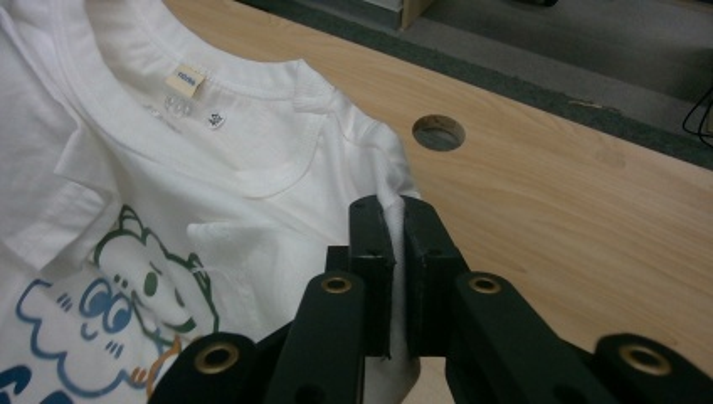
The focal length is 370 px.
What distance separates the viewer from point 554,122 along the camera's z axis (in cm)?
35.4

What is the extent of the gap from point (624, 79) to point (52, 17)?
65.42 inches

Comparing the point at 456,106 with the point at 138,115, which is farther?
the point at 456,106

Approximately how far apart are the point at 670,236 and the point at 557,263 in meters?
0.10

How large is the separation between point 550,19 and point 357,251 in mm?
1903

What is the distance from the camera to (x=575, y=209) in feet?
0.96

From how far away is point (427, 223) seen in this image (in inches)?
3.51

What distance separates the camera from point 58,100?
0.15m

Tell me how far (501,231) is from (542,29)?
63.32 inches

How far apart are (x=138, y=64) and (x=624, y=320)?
0.33 meters

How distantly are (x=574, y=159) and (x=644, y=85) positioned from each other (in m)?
1.36

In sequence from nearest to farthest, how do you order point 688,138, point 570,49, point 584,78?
point 688,138, point 584,78, point 570,49

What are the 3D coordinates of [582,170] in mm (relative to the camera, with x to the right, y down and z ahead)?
(198, -27, 318)

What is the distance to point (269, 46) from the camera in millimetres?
426

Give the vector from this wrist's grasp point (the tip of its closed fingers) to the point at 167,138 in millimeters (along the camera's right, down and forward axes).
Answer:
(-83, -31, 31)

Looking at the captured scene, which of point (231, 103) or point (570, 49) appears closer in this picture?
point (231, 103)

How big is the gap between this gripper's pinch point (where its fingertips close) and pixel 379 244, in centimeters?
3.3

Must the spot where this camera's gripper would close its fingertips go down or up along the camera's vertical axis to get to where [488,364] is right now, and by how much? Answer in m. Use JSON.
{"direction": "down", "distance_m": 0.018}

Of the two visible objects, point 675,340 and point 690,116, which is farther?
point 690,116

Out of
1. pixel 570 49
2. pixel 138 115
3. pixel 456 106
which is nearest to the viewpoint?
pixel 138 115

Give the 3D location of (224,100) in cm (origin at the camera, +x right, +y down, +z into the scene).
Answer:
(-6.0, -4.6, 16.7)

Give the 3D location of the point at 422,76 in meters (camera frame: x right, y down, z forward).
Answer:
(0.072, -0.135, 0.394)

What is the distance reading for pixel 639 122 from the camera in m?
1.21

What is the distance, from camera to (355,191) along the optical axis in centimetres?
12.4

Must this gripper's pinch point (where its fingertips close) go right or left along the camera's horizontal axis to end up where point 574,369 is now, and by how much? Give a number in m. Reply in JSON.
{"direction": "right", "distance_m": 0.021}

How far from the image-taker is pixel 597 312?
24.5 centimetres

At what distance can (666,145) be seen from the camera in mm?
1146
